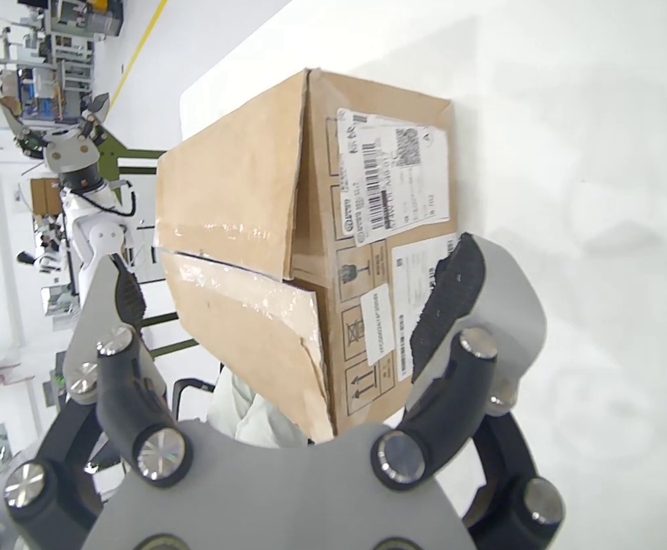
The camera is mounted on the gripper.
Query: Point [609, 370] — depth?
Result: 9.3 inches
Query: What's the camera depth reading for the box at pixel [306, 221]? Not visible? Then just say "NOT_FOUND".
Result: 7.4 inches
Query: What is the distance between the camera and point [81, 160]?
Result: 15.6 inches
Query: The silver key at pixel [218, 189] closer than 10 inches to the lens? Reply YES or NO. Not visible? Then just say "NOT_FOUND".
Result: NOT_FOUND
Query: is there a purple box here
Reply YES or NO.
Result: NO
